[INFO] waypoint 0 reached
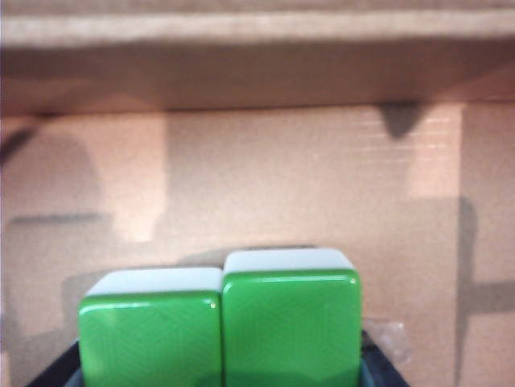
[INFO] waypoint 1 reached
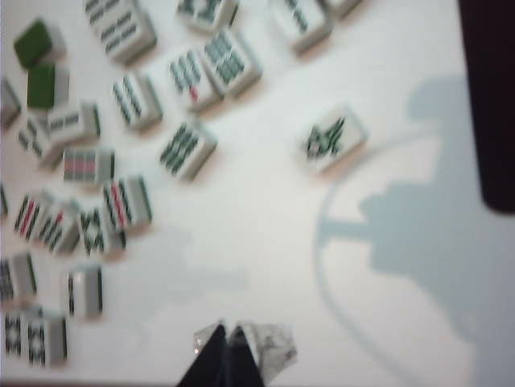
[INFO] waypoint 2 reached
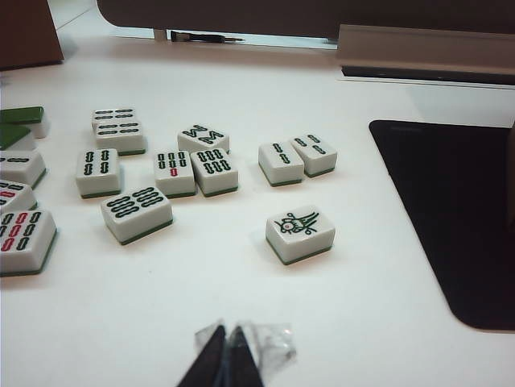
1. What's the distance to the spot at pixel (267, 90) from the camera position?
About 20.7 in from the camera.
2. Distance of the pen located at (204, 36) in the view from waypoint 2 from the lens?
I'd estimate 27.1 in.
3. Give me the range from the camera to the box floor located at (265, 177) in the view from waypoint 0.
Maybe 4.2 in.
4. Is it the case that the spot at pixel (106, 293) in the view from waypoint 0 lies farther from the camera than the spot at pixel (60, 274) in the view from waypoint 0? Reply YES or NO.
NO
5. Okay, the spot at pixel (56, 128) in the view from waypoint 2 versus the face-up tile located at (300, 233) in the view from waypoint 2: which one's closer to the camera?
Should be the face-up tile located at (300, 233) in the view from waypoint 2.
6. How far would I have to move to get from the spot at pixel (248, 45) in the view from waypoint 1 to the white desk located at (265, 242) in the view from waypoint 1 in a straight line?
Looks like 6.7 in.
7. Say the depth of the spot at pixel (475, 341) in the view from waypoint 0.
The camera is 4.7 in from the spot at pixel (475, 341) in the view from waypoint 0.
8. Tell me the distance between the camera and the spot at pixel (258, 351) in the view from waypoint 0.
It's 3.2 in away.
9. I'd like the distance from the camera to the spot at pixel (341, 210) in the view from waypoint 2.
Its depth is about 12.6 in.
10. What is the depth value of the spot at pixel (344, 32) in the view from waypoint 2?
I'd say 24.7 in.
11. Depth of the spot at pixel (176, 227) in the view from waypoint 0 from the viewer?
Roughly 4.1 in from the viewpoint.
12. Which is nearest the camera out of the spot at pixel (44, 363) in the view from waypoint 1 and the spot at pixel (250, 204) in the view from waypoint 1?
It's the spot at pixel (250, 204) in the view from waypoint 1.
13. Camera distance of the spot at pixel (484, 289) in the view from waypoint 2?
10.1 in or so.
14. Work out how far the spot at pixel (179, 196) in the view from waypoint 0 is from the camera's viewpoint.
About 4.1 in from the camera.
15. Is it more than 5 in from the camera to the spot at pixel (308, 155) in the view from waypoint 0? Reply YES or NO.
NO
